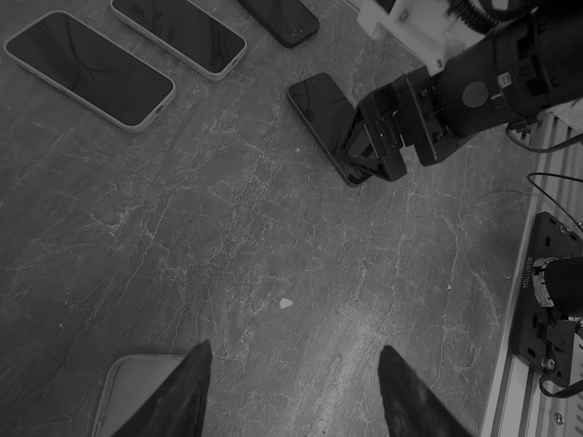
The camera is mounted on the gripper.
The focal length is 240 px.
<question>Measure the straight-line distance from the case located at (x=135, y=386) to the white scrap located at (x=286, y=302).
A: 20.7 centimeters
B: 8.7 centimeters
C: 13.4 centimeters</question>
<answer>C</answer>
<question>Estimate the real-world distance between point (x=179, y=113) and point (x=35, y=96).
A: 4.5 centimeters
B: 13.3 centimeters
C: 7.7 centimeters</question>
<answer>B</answer>
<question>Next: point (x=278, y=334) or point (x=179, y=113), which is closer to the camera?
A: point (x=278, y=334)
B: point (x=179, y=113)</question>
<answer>A</answer>
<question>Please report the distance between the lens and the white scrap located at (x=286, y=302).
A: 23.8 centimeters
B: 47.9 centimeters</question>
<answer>A</answer>
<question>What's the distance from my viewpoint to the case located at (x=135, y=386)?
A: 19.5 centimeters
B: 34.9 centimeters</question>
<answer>A</answer>
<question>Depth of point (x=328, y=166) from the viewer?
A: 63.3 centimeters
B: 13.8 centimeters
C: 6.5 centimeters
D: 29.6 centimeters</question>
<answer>D</answer>
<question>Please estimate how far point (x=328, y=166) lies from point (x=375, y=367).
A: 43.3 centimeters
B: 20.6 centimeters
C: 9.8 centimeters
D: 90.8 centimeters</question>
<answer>B</answer>
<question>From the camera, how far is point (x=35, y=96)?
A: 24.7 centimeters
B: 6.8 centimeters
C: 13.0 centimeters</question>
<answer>A</answer>
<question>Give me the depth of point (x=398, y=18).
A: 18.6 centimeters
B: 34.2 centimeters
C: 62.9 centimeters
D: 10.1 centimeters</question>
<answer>A</answer>
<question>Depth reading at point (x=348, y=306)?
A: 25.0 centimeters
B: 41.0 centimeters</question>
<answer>A</answer>
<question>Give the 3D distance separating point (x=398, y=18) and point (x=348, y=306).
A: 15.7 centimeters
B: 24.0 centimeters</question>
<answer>B</answer>
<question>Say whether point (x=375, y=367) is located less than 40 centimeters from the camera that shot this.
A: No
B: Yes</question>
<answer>B</answer>
